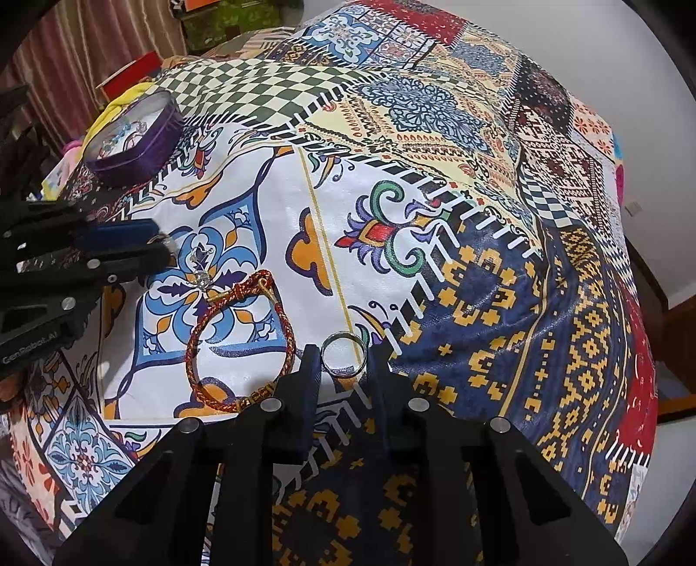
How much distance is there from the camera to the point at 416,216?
12.6cm

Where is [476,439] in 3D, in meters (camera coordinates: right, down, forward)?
(0.041, 0.045, 0.063)

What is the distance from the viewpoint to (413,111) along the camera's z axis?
17.8cm

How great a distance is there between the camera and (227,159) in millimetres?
141

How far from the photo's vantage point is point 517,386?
8.7 centimetres

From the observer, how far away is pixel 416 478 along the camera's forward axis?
72 millimetres

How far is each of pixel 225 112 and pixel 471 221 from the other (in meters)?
0.18

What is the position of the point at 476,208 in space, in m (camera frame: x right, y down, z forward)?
(0.073, -0.042, 0.125)

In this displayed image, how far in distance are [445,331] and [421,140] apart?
0.13m

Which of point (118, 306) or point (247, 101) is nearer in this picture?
point (118, 306)

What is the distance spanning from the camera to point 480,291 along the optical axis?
0.380 ft

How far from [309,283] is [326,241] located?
22 mm

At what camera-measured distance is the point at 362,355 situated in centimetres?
12.2

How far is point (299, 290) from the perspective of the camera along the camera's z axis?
0.13 m

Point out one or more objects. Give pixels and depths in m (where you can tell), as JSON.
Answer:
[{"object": "patterned cloth", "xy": [479, 243], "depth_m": 0.122}, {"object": "silver ring", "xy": [344, 354]}]

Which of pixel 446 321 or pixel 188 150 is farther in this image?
pixel 188 150

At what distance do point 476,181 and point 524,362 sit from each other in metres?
0.11

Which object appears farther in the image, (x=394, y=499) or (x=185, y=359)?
(x=185, y=359)
